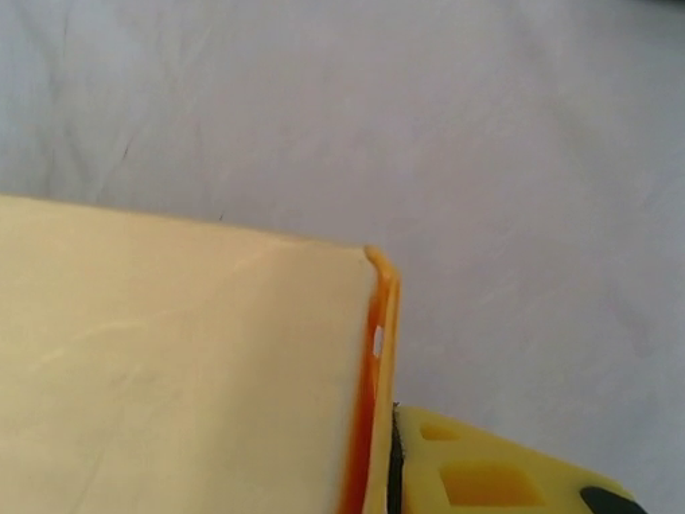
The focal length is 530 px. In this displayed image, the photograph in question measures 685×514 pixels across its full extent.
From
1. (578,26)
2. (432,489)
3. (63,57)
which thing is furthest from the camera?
(578,26)

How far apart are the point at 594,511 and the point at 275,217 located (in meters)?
0.157

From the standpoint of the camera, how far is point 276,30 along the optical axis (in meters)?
0.195

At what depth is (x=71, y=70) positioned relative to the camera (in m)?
0.180

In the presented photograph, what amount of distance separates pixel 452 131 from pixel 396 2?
5.6cm

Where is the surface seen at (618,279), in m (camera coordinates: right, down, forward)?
(0.126, 0.010, 0.237)

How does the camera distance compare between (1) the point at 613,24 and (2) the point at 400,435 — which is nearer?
(2) the point at 400,435

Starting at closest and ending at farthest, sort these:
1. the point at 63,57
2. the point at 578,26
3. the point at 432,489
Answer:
the point at 432,489, the point at 63,57, the point at 578,26

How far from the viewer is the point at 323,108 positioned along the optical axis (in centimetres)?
20.1

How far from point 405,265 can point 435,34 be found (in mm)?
94

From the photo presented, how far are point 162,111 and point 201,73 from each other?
20 mm

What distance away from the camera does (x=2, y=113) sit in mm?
176

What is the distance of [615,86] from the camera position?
0.231 metres

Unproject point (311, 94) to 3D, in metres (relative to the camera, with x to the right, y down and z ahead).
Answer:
(-0.012, -0.062, 0.199)

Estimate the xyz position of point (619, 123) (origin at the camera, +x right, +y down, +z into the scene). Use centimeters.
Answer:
(12.6, -6.1, 23.2)

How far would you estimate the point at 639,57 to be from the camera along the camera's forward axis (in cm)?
23.3

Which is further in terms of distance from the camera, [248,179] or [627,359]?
[627,359]

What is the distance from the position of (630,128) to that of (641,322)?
90 mm

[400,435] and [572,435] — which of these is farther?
[572,435]

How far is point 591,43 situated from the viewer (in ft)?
0.742

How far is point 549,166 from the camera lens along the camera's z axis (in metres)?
0.225

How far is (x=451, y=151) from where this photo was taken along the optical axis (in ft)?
0.702

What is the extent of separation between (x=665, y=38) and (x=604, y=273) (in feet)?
0.373
